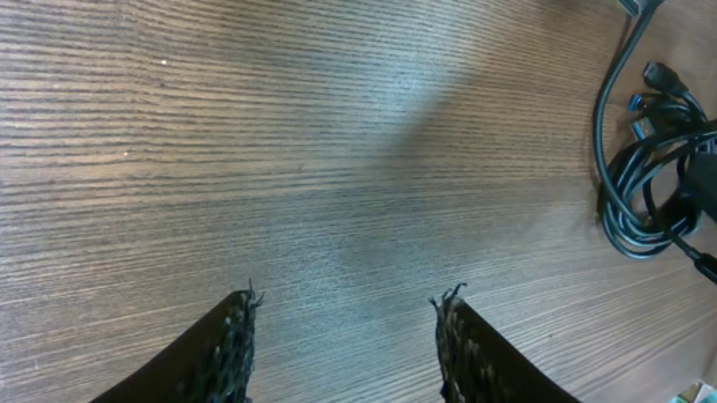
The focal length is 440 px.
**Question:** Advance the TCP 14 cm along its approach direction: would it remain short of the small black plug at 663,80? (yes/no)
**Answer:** Yes.

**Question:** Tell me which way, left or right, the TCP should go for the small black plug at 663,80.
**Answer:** Right.

